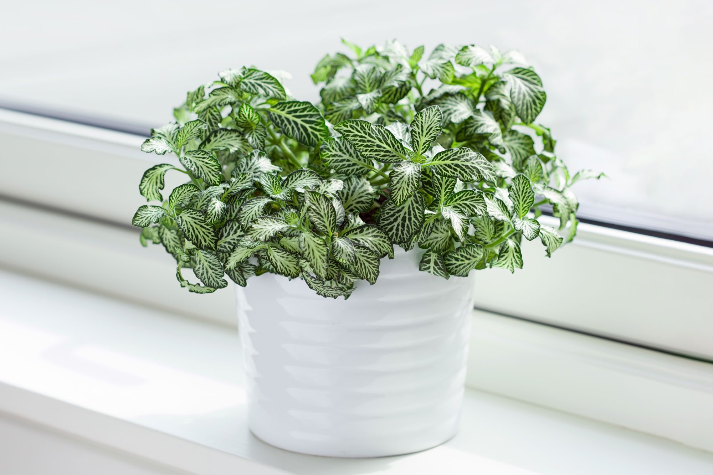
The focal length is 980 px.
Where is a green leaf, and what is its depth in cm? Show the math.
Pixel: (372, 140)
Endpoints: (336, 124), (406, 158)
Span in pixels = √((406 - 336)² + (158 - 124)²) = 78 px
Real span ≈ 4.0 cm
Depth = focal length · real span / span in pixels = 980 · 4.0 / 78 = 50.3 cm
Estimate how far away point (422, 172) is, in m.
0.519
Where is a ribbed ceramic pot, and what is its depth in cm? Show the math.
Pixel: (356, 361)
Endpoints: (247, 374), (465, 349)
Span in pixels = √((465 - 247)² + (374 - 349)²) = 219 px
Real span ≈ 12.6 cm
Depth = focal length · real span / span in pixels = 980 · 12.6 / 219 = 56.4 cm
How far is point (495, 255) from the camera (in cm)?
54.6
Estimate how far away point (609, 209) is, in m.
0.681
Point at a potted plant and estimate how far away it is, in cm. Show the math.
Pixel: (358, 230)
Endpoints: (251, 426), (468, 45)
Span in pixels = √((468 - 251)² + (426 - 45)²) = 438 px
Real span ≈ 24.8 cm
Depth = focal length · real span / span in pixels = 980 · 24.8 / 438 = 55.5 cm
